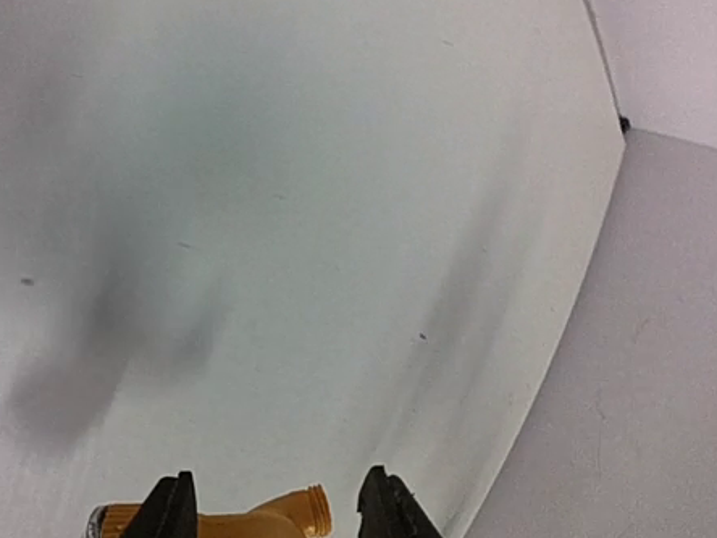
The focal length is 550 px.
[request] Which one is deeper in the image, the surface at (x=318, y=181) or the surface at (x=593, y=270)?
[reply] The surface at (x=593, y=270).
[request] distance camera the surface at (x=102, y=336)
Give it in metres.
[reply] 0.182m.
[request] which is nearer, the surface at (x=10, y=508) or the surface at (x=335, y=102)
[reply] The surface at (x=10, y=508).
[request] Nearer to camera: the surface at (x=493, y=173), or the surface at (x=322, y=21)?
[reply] The surface at (x=322, y=21).
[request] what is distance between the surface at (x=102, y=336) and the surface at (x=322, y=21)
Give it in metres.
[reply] 0.155m.
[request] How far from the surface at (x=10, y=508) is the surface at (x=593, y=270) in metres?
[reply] 0.804m.
